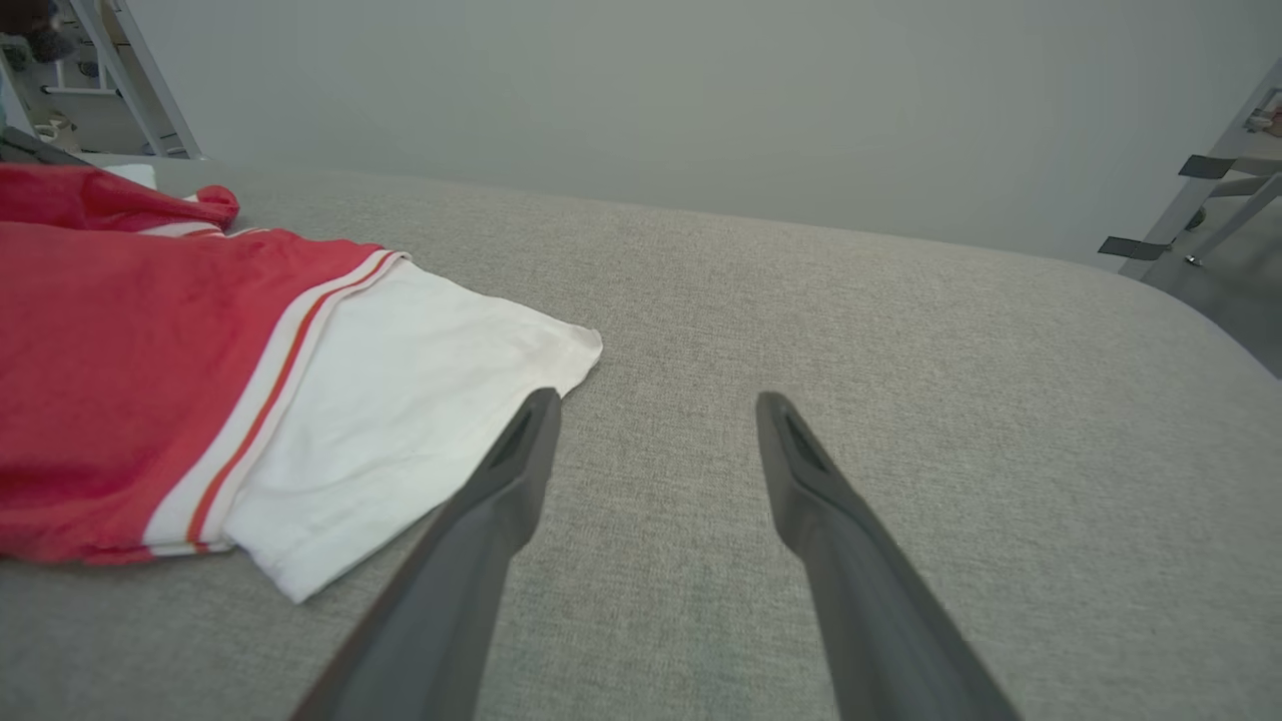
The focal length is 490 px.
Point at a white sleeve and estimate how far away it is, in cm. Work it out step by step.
Pixel: (401, 400)
Edge pixels: (231, 542), (508, 300)
Apparent size = √((508 − 231)² + (542 − 300)²) = 368 px
Real size ≈ 13.4 cm
Depth = focal length × real size ÷ apparent size = 490 × 13.4 ÷ 368 = 17.8 cm
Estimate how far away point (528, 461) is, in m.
0.086
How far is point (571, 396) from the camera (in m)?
0.196
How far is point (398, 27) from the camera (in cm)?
50.8
